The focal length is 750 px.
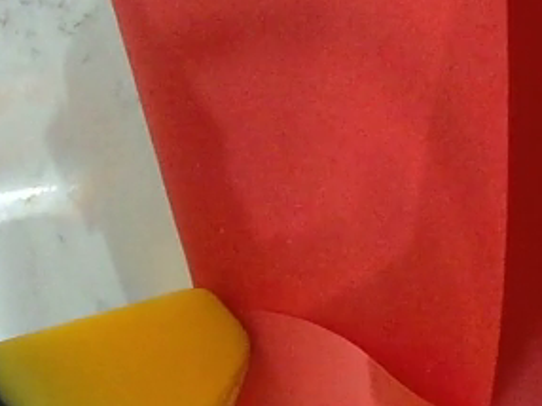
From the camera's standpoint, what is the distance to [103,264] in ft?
0.60

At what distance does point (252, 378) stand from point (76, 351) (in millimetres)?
33

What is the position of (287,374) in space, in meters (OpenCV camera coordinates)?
(0.003, 0.029, 0.127)

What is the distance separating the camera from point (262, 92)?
0.366 feet

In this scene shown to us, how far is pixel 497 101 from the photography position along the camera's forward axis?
0.252 ft

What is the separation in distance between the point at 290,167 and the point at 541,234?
0.04 metres

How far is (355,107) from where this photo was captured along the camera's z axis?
0.10 metres

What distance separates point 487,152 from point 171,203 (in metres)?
0.08

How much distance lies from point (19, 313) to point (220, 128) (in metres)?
0.15

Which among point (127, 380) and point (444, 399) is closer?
point (444, 399)

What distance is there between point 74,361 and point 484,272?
65 mm

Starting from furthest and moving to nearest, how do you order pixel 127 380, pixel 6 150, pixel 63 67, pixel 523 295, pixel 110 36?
pixel 6 150, pixel 63 67, pixel 110 36, pixel 127 380, pixel 523 295

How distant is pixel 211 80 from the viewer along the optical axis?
4.77 inches

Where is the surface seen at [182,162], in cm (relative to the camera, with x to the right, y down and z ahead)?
(-1.5, -0.7, 13.6)

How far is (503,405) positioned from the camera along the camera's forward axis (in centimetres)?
8.8

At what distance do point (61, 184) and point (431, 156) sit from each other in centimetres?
12.5

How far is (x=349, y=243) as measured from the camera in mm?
105

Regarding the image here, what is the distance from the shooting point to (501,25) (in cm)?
7.4

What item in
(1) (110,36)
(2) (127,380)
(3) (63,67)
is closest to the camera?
(2) (127,380)

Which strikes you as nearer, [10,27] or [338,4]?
[338,4]

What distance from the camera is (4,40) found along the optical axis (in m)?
0.20

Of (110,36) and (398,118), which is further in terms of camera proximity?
(110,36)

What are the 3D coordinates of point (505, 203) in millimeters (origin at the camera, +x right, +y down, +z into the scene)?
(26, 0, 80)
